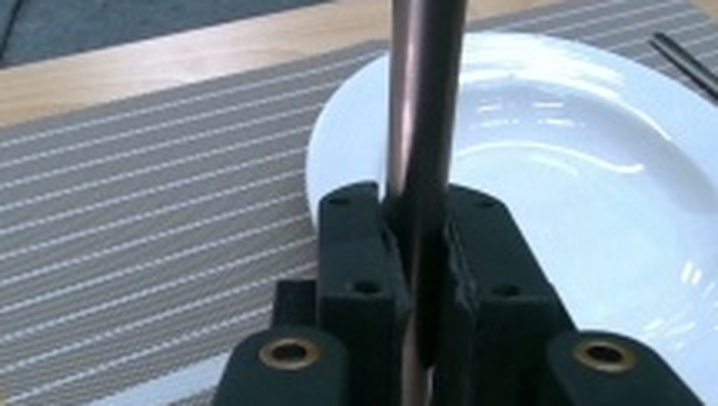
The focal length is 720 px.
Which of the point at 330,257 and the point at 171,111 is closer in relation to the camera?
the point at 330,257

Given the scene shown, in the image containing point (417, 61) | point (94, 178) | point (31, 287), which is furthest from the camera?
point (94, 178)

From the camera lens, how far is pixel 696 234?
314 mm

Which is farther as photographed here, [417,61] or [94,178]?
[94,178]

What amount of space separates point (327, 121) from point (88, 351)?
0.13m

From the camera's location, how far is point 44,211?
0.30 m

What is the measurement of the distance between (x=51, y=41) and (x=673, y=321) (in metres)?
1.38

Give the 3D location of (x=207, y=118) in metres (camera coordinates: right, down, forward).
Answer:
(-0.073, -0.040, 0.351)

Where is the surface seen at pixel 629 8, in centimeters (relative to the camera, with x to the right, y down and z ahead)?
(17.1, -12.2, 46.4)

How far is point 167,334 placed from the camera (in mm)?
269

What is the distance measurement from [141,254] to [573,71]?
22.0cm

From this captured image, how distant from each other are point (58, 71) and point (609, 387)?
0.35 m

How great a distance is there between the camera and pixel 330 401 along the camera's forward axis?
6.7cm

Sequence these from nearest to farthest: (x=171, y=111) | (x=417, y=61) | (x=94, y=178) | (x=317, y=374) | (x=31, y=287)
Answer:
(x=317, y=374) → (x=417, y=61) → (x=31, y=287) → (x=94, y=178) → (x=171, y=111)

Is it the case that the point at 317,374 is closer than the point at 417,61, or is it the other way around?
the point at 317,374

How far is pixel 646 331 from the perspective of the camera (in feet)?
0.93

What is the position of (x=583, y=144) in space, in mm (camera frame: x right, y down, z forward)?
(108, -27, 350)

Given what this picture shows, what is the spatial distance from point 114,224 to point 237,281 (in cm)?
5.9

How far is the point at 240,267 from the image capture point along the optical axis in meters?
0.29

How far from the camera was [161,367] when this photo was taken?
0.26 m

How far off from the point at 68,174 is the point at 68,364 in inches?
3.77

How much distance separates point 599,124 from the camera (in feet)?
1.15

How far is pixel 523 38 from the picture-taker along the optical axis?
36.5 cm
